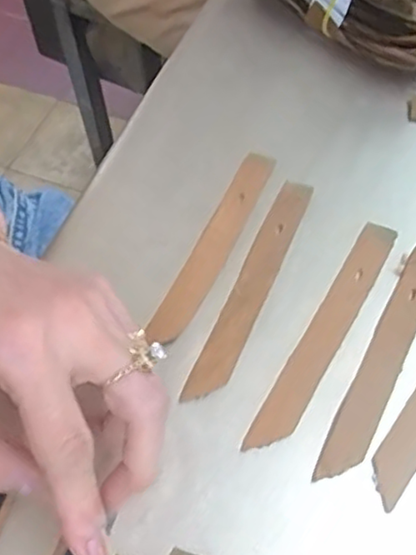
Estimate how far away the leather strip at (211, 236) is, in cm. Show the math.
Edge pixels: (266, 157), (158, 341)
Real size: about 10.6 cm
Apparent size = sqrt((266 - 158)^2 + (341 - 157)^2) = 213 px
Focal length: about 660 px
Distance = focal length * real size / apparent size = 660 * 10.6 / 213 = 32.8 cm
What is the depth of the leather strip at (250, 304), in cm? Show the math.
Edge pixels: (302, 184), (198, 398)
Real size: about 11.3 cm
Apparent size = sqrt((302 - 198)^2 + (398 - 184)^2) = 238 px
Distance = focal length * real size / apparent size = 660 * 11.3 / 238 = 31.3 cm
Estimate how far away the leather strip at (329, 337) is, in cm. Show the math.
Edge pixels: (387, 228), (262, 446)
Real size: about 11.5 cm
Apparent size = sqrt((387 - 262)^2 + (446 - 228)^2) = 251 px
Distance = focal length * real size / apparent size = 660 * 11.5 / 251 = 30.2 cm
